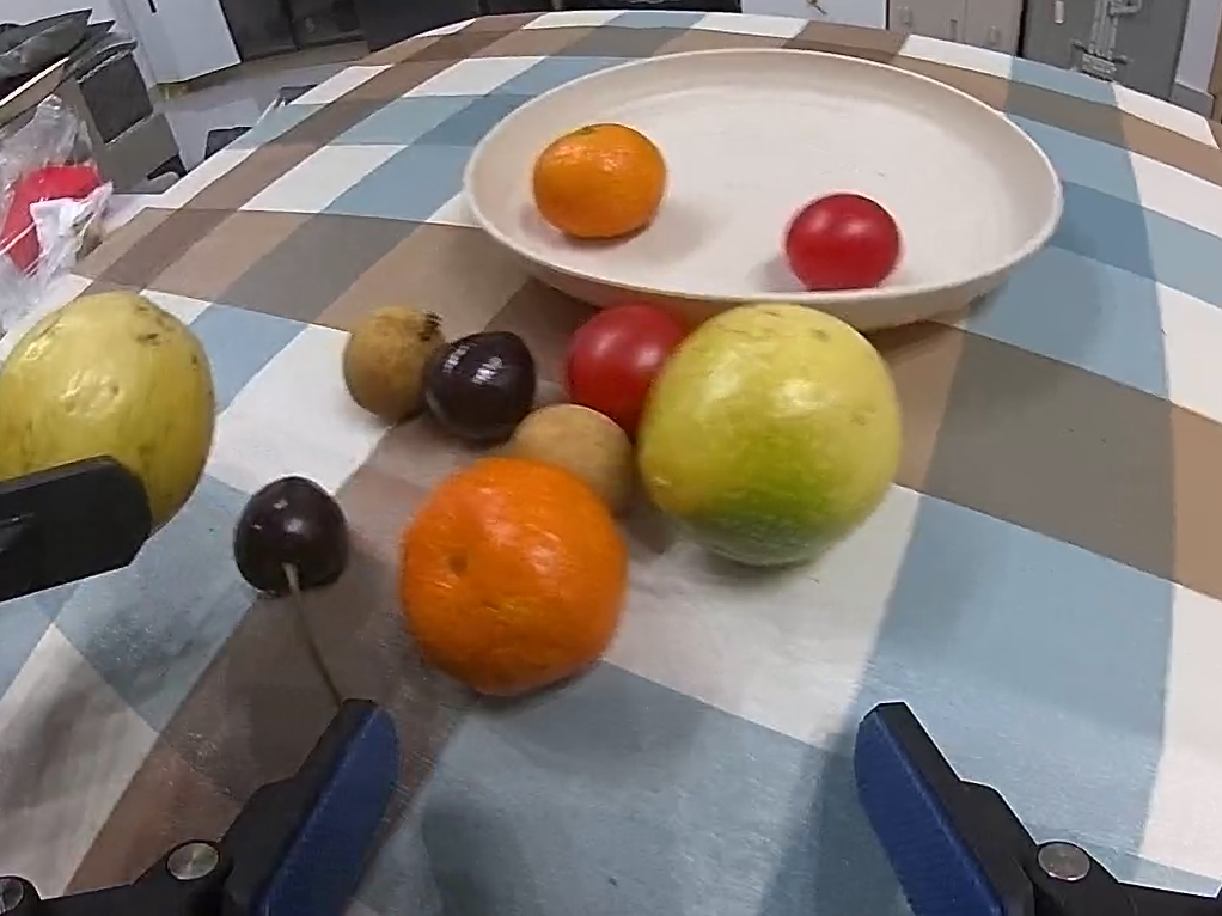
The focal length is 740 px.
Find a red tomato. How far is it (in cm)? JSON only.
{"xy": [844, 242], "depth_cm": 19.0}
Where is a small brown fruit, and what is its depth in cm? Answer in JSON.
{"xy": [393, 344], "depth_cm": 18.7}
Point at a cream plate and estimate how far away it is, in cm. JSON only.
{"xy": [758, 134], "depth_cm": 28.3}
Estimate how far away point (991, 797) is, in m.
0.082
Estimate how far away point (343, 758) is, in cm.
8.9
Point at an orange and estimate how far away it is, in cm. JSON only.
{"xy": [513, 576], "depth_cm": 12.5}
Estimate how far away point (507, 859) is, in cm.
13.0
